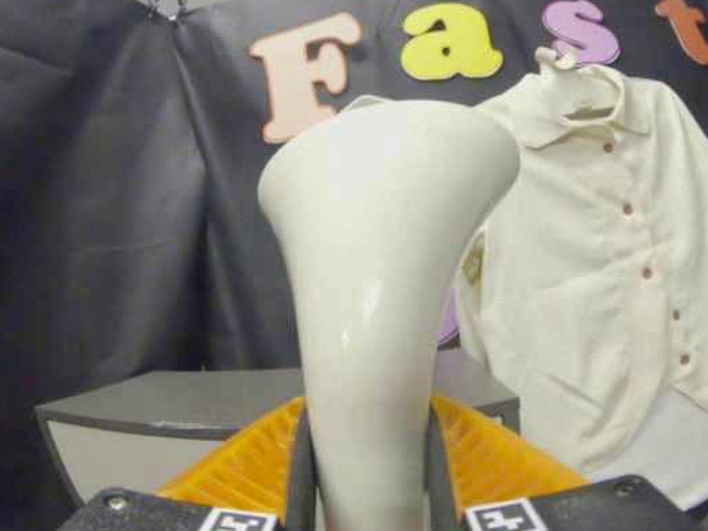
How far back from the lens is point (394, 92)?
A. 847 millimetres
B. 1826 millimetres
A

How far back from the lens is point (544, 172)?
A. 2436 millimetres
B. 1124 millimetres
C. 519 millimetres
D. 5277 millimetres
C

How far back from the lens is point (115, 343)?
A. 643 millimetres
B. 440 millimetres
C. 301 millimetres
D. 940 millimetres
A

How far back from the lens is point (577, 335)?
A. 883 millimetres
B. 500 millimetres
B

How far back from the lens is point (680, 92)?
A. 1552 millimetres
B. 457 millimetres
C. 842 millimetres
C

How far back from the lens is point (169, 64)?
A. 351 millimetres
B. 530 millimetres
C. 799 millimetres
C

